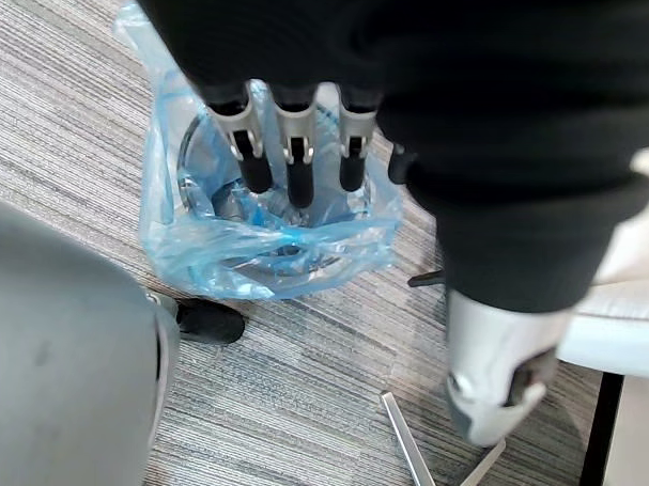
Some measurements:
> Looking at this photo, what's the depth of the spot at (175,437)? Answer in a sentence.
The z-distance from the camera to the spot at (175,437) is 50.6 centimetres.
> What's the distance from my viewpoint to the spot at (351,144)? Answer in a sentence.
Measured from the camera, the spot at (351,144) is 15.3 centimetres away.
> Please tell me the depth of the spot at (166,190) as seen from the camera. Answer in a sentence.
The depth at the spot at (166,190) is 28.0 centimetres.
> Can you tell if the spot at (19,380) is more than 20 centimetres away from the camera?
No
> Camera-to-spot at (83,76) range? Answer in a sentence.
The range from the camera to the spot at (83,76) is 54.5 centimetres.
> Does the camera see the spot at (373,326) at a greater distance than the spot at (29,231)?
Yes
> Measure the spot at (175,437) to the spot at (351,144), straight line. Answer in a sentence.
Going straight from the spot at (175,437) to the spot at (351,144) covers 55.6 centimetres.
